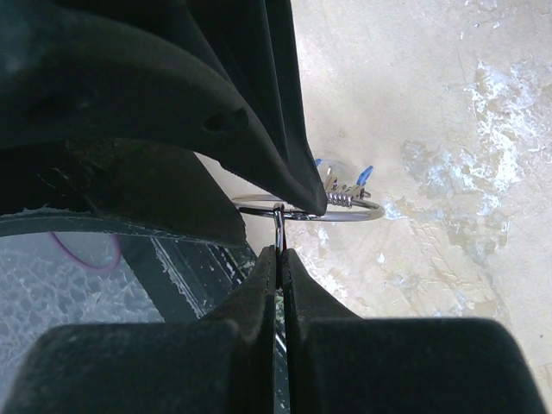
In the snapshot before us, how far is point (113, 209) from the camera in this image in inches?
3.90

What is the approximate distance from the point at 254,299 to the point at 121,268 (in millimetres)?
374

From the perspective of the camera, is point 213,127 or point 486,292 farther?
point 486,292

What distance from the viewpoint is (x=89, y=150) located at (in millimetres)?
99

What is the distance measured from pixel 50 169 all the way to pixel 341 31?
0.954 ft

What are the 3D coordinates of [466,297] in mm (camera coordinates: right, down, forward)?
(173, 80, 315)

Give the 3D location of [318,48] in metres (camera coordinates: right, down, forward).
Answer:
(0.035, -0.152, 0.314)

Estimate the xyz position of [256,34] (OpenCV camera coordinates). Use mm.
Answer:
(-7, -48, 91)

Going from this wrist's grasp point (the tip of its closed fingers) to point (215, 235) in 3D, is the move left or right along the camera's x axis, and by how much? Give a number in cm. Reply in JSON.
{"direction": "left", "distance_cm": 2.5}

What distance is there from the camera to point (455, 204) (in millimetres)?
305

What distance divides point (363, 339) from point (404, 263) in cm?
31.5

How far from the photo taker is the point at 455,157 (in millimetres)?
299

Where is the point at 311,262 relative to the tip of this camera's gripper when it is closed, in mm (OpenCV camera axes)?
(32, 37, 199)

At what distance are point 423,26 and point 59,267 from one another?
48.9 centimetres

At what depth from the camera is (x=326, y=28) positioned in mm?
309

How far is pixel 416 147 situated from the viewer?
0.306 m

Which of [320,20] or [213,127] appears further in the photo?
[320,20]

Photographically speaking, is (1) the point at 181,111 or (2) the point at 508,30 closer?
(1) the point at 181,111

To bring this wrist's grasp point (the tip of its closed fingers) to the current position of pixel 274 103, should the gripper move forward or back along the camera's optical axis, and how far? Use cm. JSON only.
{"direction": "back", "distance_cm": 4.9}

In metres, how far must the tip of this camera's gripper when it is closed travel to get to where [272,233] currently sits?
0.205

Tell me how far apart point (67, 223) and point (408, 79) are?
293 millimetres

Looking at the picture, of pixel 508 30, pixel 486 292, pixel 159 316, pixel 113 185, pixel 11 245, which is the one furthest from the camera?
pixel 11 245

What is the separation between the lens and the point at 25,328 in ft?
1.500

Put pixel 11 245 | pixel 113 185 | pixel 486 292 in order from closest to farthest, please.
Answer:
1. pixel 113 185
2. pixel 486 292
3. pixel 11 245

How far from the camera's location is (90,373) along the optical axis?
31 mm

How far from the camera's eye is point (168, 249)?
1.265 ft

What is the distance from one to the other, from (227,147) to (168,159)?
58 mm
